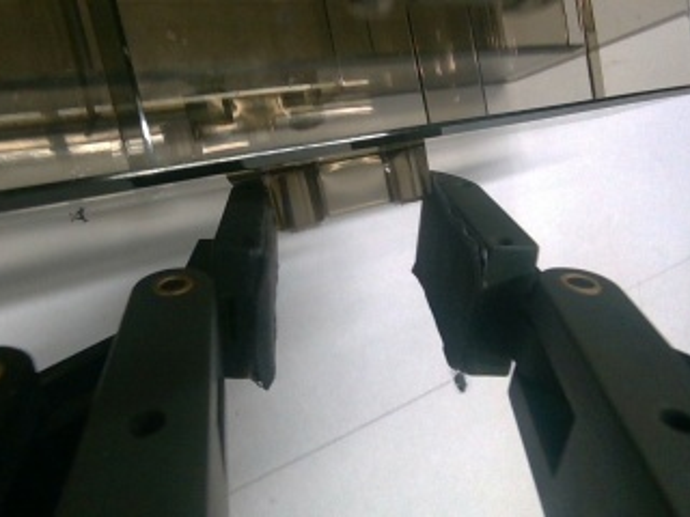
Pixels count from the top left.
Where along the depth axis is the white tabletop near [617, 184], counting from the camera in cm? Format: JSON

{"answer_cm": 23.2}

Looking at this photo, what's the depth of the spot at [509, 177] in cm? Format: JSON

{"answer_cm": 19.0}

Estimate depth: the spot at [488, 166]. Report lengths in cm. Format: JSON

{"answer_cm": 18.4}

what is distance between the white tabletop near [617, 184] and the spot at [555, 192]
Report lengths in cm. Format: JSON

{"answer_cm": 4.9}

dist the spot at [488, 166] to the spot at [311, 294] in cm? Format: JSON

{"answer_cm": 9.0}

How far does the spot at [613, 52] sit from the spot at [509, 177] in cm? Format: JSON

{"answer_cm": 6.0}

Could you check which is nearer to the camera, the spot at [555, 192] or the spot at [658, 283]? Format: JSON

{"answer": "spot at [555, 192]"}

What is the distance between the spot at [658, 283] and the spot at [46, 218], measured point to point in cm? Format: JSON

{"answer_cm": 27.9}

